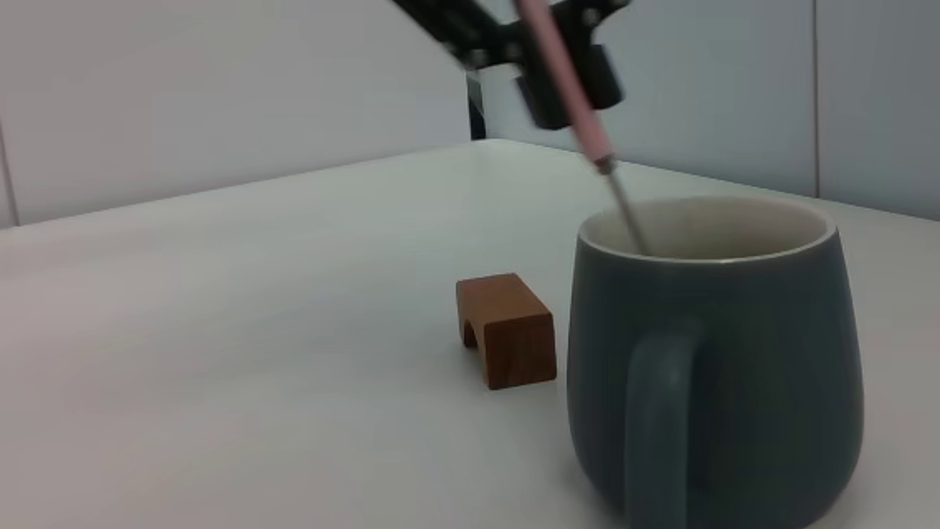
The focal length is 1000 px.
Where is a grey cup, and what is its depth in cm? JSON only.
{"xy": [714, 387], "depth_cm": 26.9}
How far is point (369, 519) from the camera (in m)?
0.323
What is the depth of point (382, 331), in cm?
49.0
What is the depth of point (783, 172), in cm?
71.1
